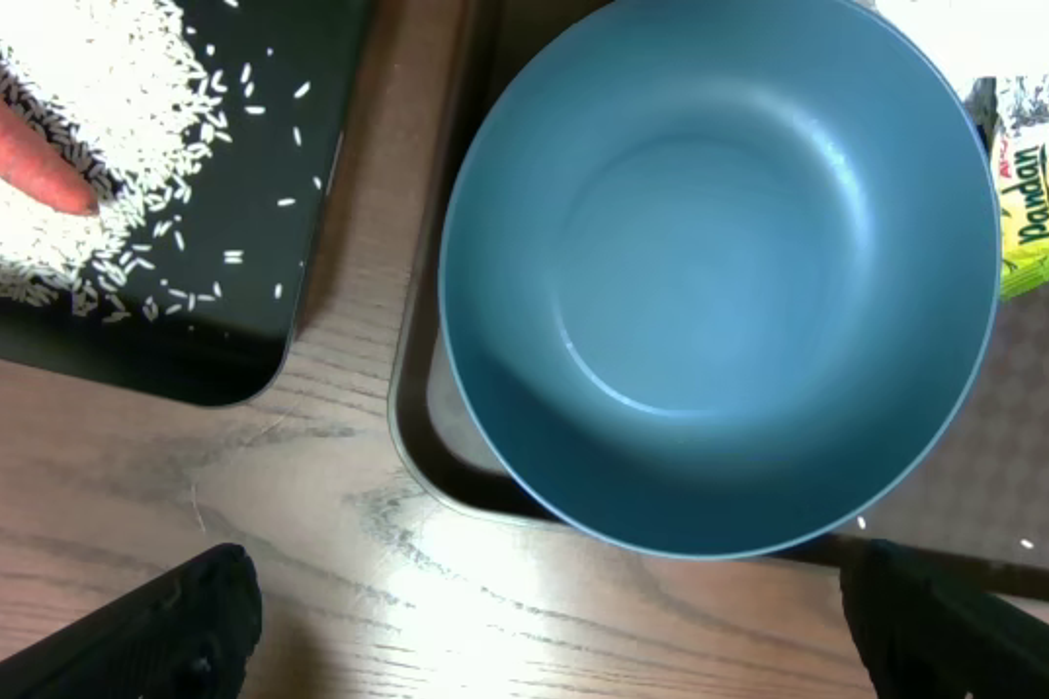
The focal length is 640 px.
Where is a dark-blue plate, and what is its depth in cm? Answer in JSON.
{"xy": [719, 274], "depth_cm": 27.0}
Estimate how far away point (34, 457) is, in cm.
25.5
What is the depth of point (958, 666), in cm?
6.6
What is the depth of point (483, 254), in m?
0.24
